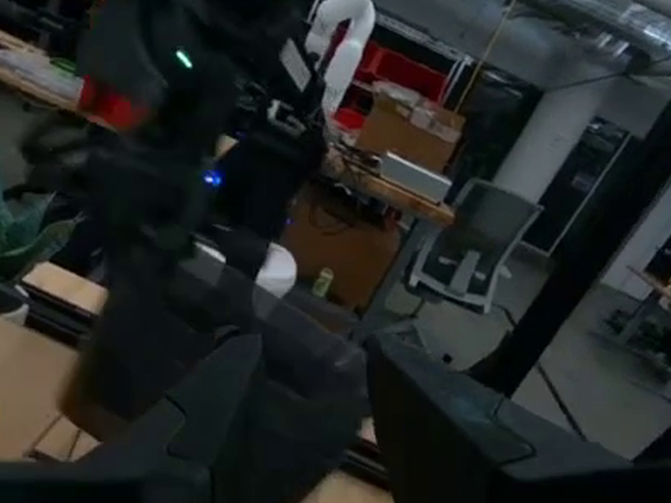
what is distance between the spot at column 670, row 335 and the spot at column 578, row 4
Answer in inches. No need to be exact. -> 117 inches.
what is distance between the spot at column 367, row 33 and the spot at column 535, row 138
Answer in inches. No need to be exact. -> 139 inches.
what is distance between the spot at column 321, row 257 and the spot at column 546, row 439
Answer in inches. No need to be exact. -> 100 inches.
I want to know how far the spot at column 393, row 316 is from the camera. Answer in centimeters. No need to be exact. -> 343 centimeters.
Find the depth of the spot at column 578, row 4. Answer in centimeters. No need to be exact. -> 495 centimeters.
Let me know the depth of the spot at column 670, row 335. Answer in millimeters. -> 5167 millimeters.
